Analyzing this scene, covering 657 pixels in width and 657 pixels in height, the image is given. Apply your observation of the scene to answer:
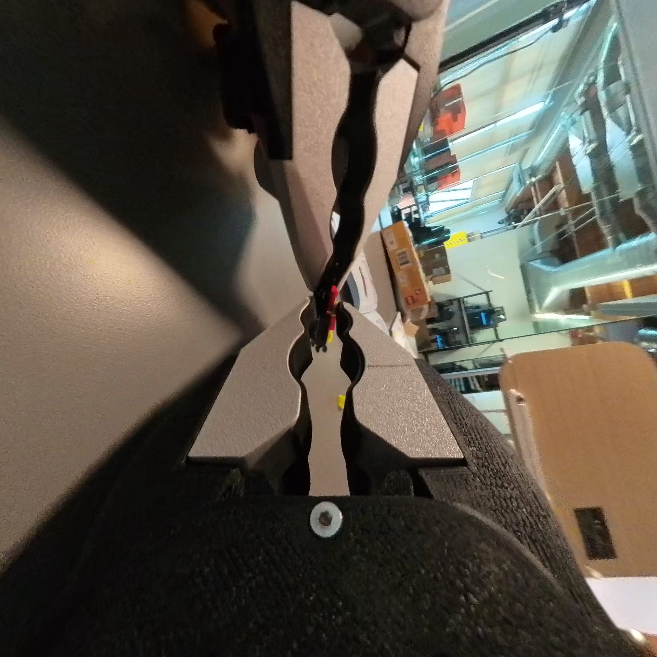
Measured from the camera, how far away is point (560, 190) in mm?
4572

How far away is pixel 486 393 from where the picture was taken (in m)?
4.55

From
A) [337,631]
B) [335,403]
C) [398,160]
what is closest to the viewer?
[337,631]

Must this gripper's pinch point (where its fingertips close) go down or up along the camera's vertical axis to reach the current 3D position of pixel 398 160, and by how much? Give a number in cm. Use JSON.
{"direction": "up", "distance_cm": 6.7}

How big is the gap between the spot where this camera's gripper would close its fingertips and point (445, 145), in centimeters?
510.3

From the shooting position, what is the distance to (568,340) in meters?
4.30

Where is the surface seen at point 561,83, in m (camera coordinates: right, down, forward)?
(3.239, -3.415, 3.839)

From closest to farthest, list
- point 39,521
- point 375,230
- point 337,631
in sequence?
1. point 337,631
2. point 39,521
3. point 375,230

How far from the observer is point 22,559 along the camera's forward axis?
0.06 metres

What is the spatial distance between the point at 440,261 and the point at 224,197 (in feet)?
14.04

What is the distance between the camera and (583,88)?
313.8 centimetres

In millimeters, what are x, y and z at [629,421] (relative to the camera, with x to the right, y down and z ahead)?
(481, 149, 441)

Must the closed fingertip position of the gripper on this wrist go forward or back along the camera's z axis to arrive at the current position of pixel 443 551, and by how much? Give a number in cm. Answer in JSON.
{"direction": "back", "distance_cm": 10.7}

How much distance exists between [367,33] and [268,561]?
0.559 feet

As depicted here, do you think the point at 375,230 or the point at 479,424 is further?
the point at 375,230

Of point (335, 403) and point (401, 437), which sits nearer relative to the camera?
point (401, 437)

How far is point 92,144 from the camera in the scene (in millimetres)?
87

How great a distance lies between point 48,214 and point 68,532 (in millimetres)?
81

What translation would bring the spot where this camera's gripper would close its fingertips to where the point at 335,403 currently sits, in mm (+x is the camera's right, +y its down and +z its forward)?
(6, 71, 57)

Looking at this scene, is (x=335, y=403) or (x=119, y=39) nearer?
(x=119, y=39)

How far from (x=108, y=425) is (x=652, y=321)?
4319 millimetres

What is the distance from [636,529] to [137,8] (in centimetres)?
75.5

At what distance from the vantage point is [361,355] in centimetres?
9.6

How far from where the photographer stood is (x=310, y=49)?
0.294 ft

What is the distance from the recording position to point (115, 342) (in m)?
0.08

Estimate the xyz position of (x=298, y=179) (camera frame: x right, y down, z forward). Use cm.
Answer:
(-1.1, -5.7, 10.6)

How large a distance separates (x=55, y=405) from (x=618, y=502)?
0.67 meters
